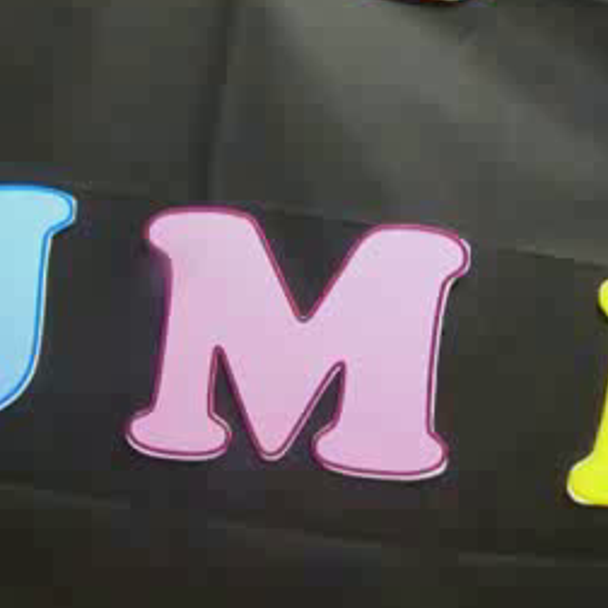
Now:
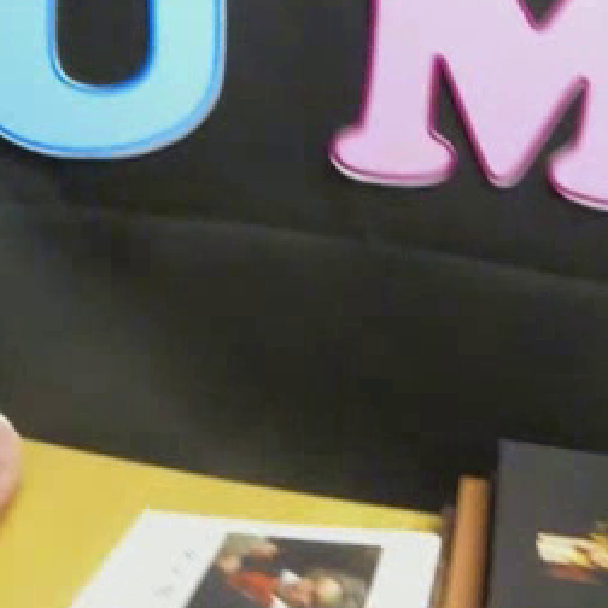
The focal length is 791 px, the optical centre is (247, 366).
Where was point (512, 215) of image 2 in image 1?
[281, 483]
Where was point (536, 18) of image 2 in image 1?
[302, 309]
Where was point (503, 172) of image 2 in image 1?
[271, 447]
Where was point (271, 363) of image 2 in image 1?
[66, 606]
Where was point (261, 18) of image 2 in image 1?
[74, 306]
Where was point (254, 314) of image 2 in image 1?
[52, 563]
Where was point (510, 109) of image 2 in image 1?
[278, 392]
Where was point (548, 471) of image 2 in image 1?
out of view
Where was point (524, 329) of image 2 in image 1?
[291, 579]
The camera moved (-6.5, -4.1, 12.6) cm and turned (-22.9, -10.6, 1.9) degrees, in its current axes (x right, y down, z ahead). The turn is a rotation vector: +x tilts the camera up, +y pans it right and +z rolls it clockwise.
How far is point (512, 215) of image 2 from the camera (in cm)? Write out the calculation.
Same point in image 1: (281, 483)
Lens distortion: too large to triangulate
Depth ≈ 74.9 cm
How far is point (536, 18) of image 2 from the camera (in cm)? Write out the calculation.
Same point in image 1: (302, 309)
Lens distortion: too large to triangulate
Depth ≈ 65.2 cm
